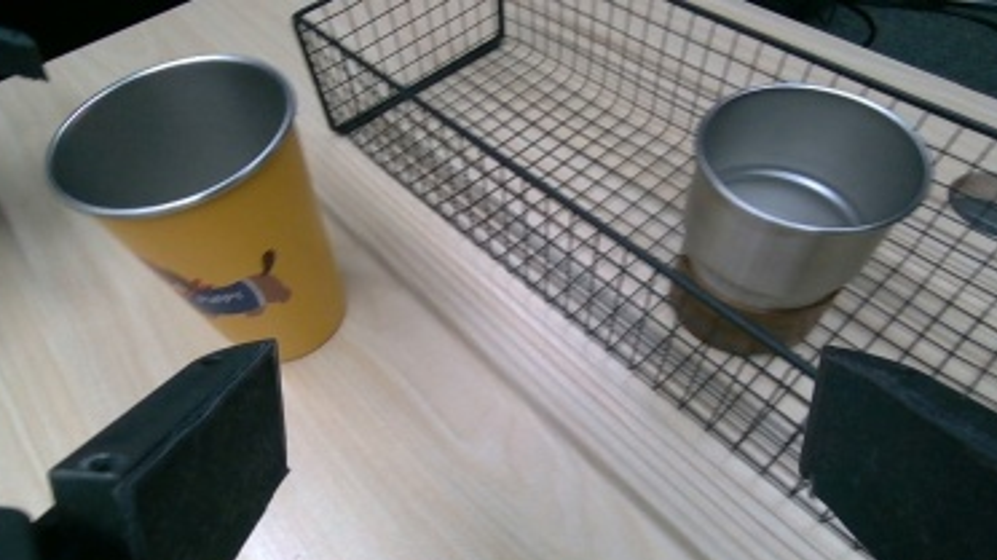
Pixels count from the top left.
- If the metal cup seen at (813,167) were slid straight up to the top edge of the photo, would it still be in the right half?
- yes
- Should a person facing the camera turn left to look at the metal cup?
- yes
